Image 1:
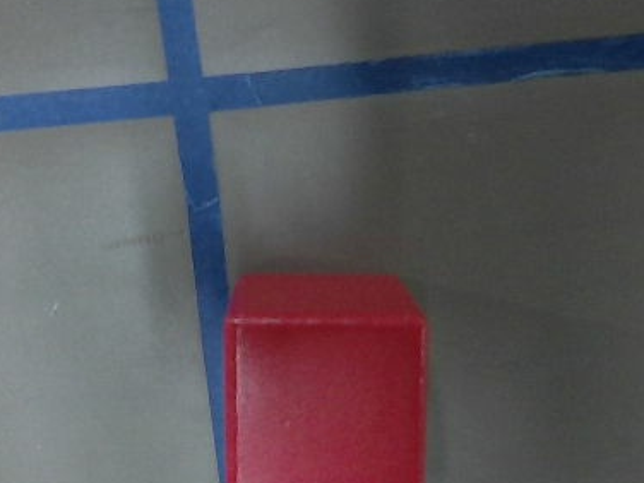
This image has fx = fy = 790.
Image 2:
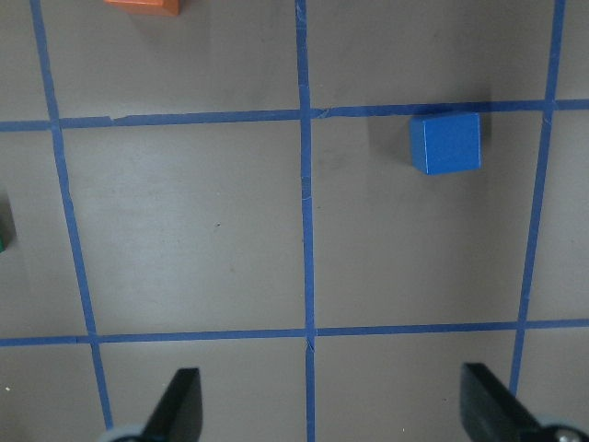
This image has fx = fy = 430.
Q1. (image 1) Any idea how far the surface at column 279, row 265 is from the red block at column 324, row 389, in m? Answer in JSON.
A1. {"value_m": 0.057}

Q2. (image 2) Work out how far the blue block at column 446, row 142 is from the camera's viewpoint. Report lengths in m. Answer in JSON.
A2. {"value_m": 0.374}

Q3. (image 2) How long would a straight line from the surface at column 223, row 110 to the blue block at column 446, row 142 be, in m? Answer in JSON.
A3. {"value_m": 0.211}

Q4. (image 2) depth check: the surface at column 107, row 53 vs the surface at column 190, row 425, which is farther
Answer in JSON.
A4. {"value": "surface at column 107, row 53"}

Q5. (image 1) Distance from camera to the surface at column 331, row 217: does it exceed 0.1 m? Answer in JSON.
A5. {"value": true}

